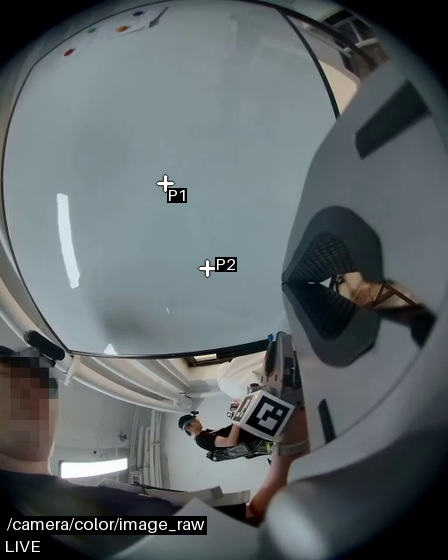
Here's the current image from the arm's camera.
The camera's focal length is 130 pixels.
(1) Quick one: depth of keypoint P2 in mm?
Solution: 227
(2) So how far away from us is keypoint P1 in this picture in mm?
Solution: 159
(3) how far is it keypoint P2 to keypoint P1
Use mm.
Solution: 149
